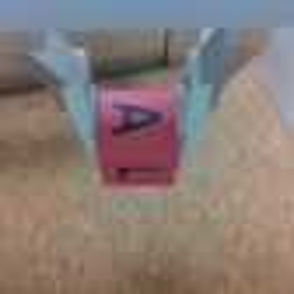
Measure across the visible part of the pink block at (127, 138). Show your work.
True size ≈ 3.4 cm
Endpoints: (99, 138), (176, 138)
Apparent size = 176 - 99 = 77 px
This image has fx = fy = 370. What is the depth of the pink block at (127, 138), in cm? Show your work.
Depth = focal length · true size / apparent size = 370 · 3.4 / 77 = 16.3 cm
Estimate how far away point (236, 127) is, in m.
0.353
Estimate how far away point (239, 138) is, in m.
0.346
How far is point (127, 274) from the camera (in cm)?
27.2
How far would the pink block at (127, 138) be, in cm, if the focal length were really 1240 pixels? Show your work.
Depth = focal length · true size / apparent size = 1240 · 3.4 / 77 = 54.8 cm
